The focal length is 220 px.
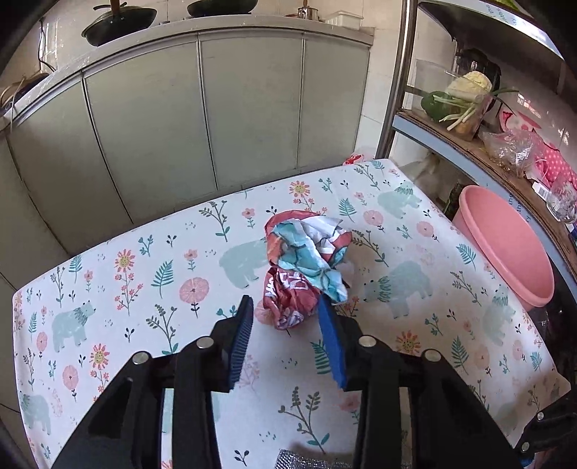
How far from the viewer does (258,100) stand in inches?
27.50

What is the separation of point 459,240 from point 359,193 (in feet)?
0.401

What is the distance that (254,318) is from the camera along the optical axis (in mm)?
136

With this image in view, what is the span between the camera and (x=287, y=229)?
0.127 meters

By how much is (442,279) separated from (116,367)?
26.6 centimetres

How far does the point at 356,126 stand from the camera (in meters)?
1.004

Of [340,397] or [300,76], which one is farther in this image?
[300,76]

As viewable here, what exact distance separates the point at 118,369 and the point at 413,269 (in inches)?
9.43

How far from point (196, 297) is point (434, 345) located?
174 millimetres

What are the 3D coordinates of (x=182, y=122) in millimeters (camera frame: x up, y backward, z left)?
(423, -617, 359)

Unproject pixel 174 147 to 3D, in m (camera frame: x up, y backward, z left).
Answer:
(0.349, -0.665, 0.403)

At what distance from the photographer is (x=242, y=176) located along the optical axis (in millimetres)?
923

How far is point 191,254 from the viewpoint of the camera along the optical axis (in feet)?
0.538

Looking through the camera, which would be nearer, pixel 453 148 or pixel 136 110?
pixel 453 148

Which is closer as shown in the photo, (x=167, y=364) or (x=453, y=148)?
(x=167, y=364)

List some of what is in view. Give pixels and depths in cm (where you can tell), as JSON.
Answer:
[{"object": "floral tablecloth", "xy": [108, 289], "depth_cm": 13.6}, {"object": "pink basin", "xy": [505, 252]}, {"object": "metal shelf", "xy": [451, 133], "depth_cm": 36.0}]

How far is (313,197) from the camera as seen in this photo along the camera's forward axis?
20.9 cm

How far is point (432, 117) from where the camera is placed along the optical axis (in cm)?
37.0
